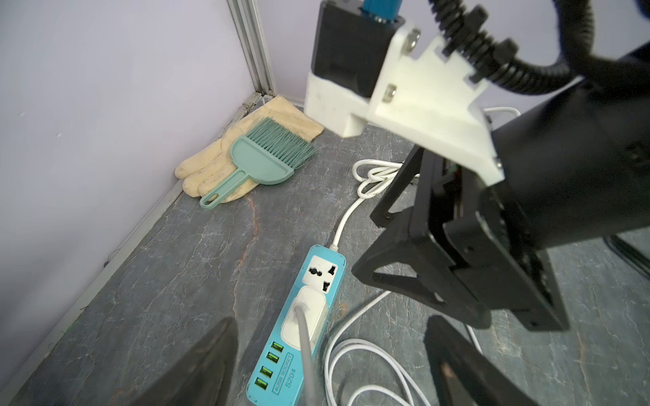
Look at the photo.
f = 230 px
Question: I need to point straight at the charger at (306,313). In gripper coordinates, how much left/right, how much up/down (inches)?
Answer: The in-plane displacement from the gripper axis to the charger at (306,313) amounts to 0.8 inches to the left and 4.5 inches down.

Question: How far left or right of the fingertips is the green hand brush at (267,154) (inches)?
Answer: Best guess: 3.9 inches to the left.

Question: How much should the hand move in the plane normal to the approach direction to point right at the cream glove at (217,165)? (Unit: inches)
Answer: Shift 7.3 inches to the left and 1.5 inches down.

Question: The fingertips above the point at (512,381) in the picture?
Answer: Yes.

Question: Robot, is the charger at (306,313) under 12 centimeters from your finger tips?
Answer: No

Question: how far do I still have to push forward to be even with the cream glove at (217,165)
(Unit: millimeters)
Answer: Still 308 millimeters.

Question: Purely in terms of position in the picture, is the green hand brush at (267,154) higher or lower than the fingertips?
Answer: The green hand brush at (267,154) is higher in the picture.

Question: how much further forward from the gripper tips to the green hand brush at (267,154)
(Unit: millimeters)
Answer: Looks like 319 millimeters.

